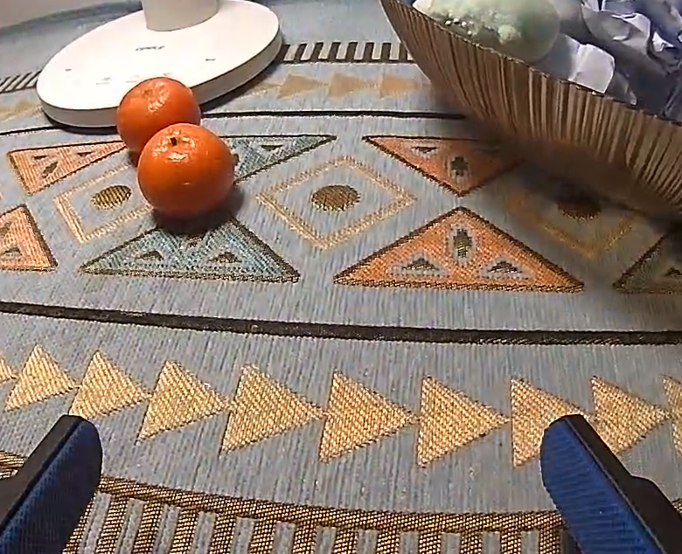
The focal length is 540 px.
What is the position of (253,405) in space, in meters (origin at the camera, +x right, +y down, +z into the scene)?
(-0.025, 0.038, 0.153)

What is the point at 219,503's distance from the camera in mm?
133

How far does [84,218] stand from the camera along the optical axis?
0.214 m

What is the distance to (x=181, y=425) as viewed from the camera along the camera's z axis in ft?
0.489

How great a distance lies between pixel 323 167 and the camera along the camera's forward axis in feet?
0.745

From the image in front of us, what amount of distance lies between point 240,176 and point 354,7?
0.203m

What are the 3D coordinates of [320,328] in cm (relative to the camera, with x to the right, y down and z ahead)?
(-0.6, 1.7, 17.0)

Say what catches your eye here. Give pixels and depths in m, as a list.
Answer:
- brown ribbed bowl (574,120): 0.139 m

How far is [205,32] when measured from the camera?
300 mm

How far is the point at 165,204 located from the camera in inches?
7.72

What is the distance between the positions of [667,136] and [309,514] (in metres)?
0.137

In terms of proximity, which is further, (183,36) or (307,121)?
(183,36)

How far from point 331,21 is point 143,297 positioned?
0.247 metres

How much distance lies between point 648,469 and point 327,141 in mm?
186

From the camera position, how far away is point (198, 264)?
0.632ft

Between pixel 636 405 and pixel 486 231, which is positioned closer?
pixel 636 405

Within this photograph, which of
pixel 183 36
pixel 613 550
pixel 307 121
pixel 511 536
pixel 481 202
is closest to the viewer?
pixel 613 550

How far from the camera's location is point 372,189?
216 millimetres
